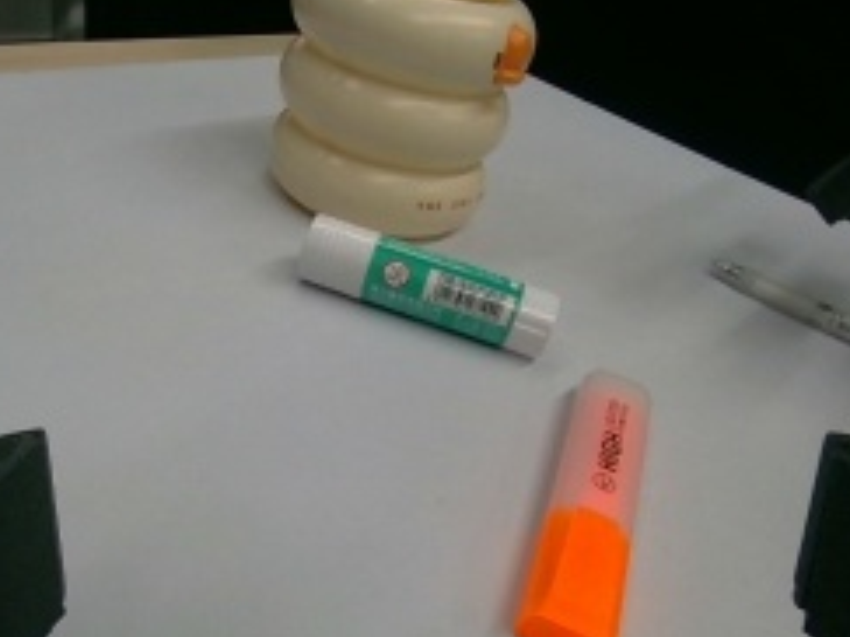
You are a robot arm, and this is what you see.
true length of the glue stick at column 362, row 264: 10 centimetres
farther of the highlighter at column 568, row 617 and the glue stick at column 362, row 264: the glue stick
